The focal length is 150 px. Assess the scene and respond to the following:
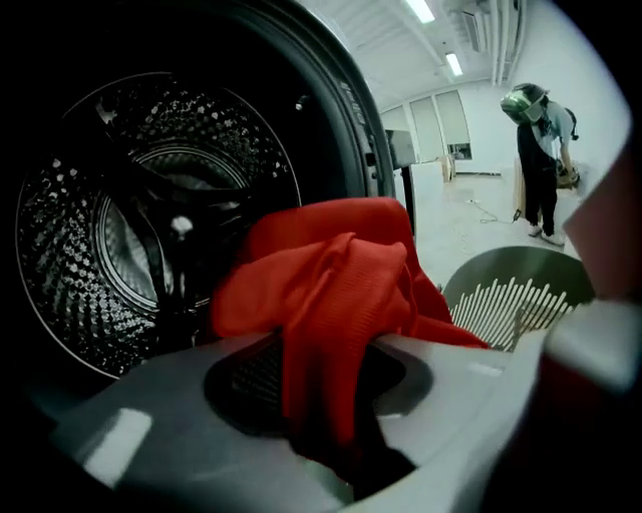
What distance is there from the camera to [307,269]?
3.68 inches

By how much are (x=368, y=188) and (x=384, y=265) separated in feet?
0.365

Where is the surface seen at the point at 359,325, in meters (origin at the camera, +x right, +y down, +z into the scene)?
(0.020, 0.034, 0.068)

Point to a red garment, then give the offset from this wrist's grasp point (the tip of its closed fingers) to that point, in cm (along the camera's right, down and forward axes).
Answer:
(330, 291), offset (-0.2, -3.3, -2.8)

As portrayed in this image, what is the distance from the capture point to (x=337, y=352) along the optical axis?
0.222 feet

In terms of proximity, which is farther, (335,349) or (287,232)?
(287,232)

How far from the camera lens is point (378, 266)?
0.273 ft

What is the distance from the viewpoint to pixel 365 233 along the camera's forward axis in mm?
109

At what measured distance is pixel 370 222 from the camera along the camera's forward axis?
0.356 ft

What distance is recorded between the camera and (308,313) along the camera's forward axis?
0.079m

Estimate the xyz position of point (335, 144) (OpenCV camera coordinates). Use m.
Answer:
(0.015, -0.101, 0.121)

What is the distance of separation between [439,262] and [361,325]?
1.260 m

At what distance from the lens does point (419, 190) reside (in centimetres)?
226.1

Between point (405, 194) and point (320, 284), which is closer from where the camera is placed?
point (320, 284)

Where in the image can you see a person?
(542, 151)

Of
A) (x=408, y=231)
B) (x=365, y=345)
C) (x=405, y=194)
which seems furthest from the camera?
(x=405, y=194)

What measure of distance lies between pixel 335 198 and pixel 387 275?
98 millimetres

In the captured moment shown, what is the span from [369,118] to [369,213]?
13.8 centimetres

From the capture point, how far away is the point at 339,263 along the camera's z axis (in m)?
0.089
